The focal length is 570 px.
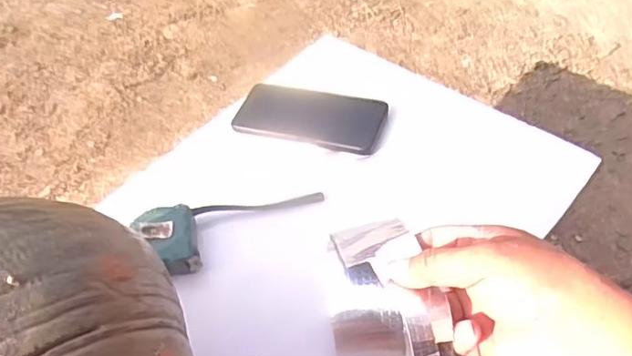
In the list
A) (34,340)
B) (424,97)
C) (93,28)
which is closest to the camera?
(34,340)

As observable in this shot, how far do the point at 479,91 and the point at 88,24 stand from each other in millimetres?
984

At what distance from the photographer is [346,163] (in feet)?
1.93

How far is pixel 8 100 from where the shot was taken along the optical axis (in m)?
1.28

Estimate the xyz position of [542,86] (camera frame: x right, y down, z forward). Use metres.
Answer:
(0.462, -0.188, 1.158)

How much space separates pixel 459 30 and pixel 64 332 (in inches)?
47.15

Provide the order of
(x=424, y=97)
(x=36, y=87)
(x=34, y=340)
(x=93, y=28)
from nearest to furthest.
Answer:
1. (x=34, y=340)
2. (x=424, y=97)
3. (x=36, y=87)
4. (x=93, y=28)

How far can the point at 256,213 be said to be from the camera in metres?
0.56

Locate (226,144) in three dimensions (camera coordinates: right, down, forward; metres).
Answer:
(-0.097, -0.037, 0.617)

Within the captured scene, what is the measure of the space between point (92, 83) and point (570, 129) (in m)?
1.02

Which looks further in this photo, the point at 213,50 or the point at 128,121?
the point at 213,50

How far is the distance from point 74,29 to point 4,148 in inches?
16.25

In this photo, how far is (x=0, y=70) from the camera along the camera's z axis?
1.36 meters

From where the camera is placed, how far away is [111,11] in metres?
1.48

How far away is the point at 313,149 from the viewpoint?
60.8 cm

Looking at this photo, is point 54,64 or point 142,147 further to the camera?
point 54,64

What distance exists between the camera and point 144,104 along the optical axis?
4.064ft

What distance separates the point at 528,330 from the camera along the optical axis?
31.8cm

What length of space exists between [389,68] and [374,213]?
8.67 inches

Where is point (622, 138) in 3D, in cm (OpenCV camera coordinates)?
(56.3, -7.2, 104.2)

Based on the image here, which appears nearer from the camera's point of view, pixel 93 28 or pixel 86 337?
pixel 86 337

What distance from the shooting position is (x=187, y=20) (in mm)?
1432

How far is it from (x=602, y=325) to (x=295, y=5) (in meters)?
1.26
